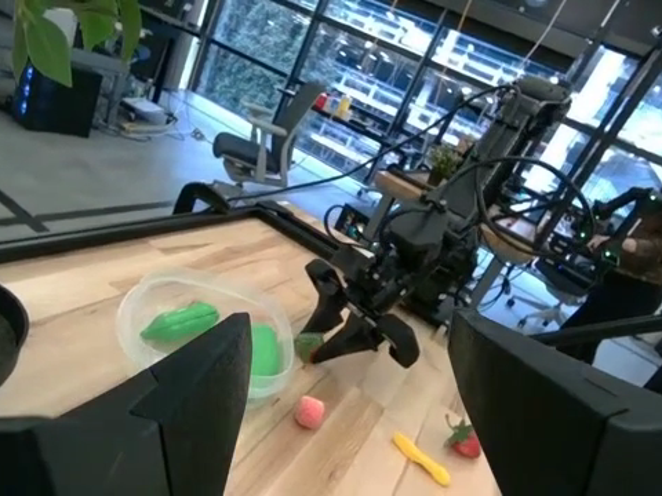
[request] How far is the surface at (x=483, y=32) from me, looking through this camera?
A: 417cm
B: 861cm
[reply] A
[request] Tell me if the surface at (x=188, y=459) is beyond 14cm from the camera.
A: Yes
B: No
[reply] B
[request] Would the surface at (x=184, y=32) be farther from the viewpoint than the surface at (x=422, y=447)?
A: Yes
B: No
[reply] A
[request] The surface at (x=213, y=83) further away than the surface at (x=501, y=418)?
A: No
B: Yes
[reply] B
